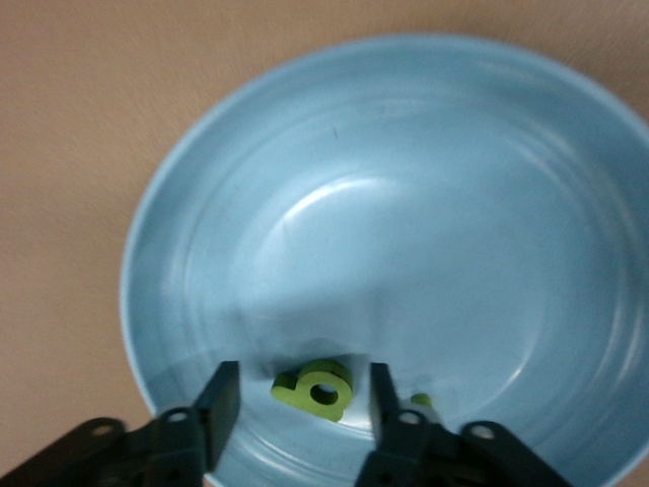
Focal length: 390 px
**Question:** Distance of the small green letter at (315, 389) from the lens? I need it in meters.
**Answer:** 0.168 m

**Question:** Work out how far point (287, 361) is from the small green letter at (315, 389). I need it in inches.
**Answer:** 0.7 in

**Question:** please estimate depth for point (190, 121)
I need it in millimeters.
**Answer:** 146 mm

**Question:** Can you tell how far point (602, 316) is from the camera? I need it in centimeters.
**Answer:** 14.5 cm

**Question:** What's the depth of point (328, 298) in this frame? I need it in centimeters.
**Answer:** 15.9 cm

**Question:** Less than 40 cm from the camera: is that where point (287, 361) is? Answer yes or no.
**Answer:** yes

